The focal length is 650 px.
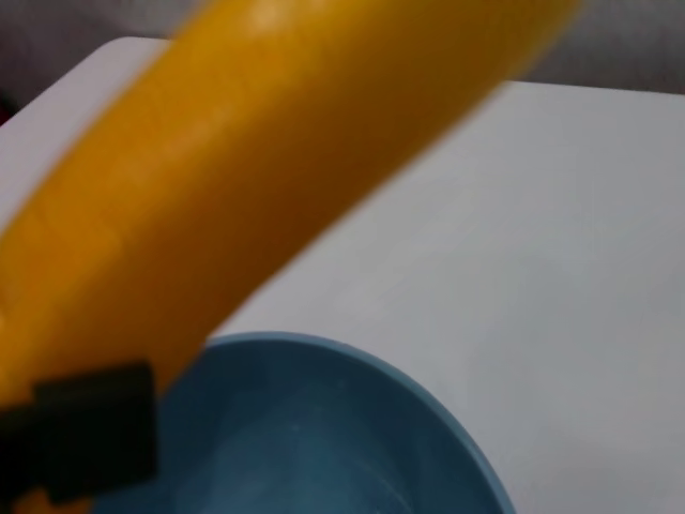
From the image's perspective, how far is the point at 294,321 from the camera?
39.3 centimetres

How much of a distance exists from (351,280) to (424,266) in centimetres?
4.6

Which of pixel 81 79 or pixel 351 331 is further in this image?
pixel 81 79

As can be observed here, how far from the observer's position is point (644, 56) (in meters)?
0.47

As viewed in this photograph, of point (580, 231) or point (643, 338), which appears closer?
point (643, 338)

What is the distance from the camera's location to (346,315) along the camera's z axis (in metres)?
0.39

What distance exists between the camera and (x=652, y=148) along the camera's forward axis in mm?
422

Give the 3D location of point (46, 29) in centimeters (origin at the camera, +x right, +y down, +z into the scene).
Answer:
(-38.2, -28.9, 82.5)

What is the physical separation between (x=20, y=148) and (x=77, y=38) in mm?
235

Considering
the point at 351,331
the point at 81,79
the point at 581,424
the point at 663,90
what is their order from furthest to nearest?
1. the point at 81,79
2. the point at 663,90
3. the point at 351,331
4. the point at 581,424

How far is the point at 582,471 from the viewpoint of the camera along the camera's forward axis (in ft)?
0.94

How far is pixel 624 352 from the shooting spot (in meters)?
0.32

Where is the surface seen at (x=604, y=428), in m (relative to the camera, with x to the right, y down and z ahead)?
(0.116, 0.078, 0.299)

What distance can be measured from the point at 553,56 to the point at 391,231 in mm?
202

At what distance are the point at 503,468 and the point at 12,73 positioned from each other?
3.008 ft

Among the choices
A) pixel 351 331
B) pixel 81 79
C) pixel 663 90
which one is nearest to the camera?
pixel 351 331

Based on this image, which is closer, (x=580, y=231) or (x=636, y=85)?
(x=580, y=231)

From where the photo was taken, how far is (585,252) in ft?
1.23

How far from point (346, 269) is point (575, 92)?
8.81 inches

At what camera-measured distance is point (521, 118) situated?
479mm

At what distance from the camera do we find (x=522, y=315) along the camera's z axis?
0.35m

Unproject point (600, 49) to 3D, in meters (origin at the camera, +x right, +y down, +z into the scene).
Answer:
(0.183, -0.152, 0.478)

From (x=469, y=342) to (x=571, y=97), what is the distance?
231 millimetres
